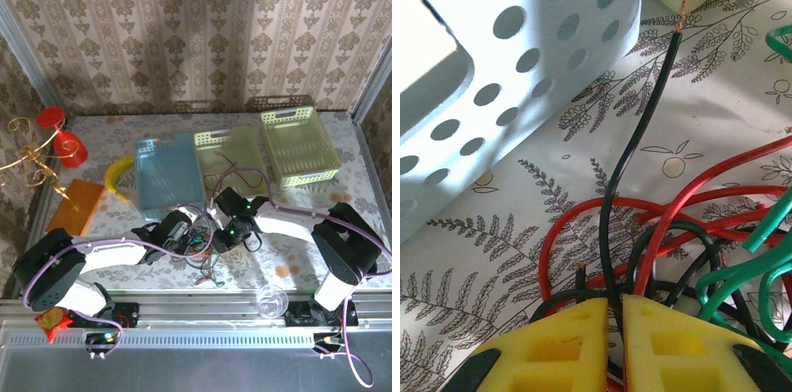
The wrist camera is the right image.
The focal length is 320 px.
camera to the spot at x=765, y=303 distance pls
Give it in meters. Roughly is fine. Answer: approximately 0.10 m
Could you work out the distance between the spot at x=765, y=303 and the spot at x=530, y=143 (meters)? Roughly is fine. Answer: approximately 0.10 m
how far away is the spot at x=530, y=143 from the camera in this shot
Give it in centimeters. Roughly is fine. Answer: approximately 13 cm
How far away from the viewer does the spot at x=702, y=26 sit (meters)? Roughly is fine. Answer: approximately 0.13 m
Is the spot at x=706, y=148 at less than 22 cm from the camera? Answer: yes
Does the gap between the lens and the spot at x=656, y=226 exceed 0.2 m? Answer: no
